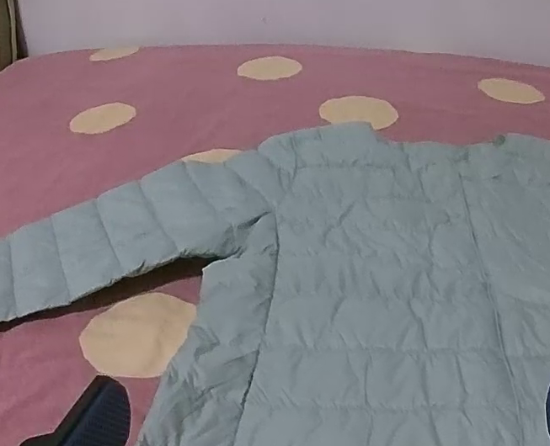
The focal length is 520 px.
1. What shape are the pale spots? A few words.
Round, like polka dots
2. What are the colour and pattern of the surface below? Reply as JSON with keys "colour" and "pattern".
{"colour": "pink", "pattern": "yellowish spots"}
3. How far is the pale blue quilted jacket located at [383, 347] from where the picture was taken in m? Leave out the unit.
0.337
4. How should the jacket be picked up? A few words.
Pinch the fabric gently and lift
